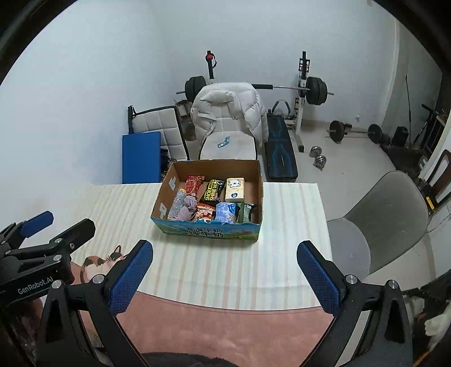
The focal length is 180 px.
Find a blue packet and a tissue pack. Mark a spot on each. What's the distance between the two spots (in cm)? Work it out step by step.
Blue packet: pixel (225, 213), depth ≈ 54.3 cm
Tissue pack: pixel (234, 189), depth ≈ 59.4 cm
Gap in the image plane ≈ 8.2 cm
Depth gap = 59.4 − 54.3 = 5.1 cm
Total distance = √(gap in the image plane² + depth gap²) = √(8.2² + 5.1²) = 9.7 cm
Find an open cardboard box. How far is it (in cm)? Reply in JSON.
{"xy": [261, 192], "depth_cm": 53.0}
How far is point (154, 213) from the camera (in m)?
0.52
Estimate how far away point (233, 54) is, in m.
1.48
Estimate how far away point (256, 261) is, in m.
0.49
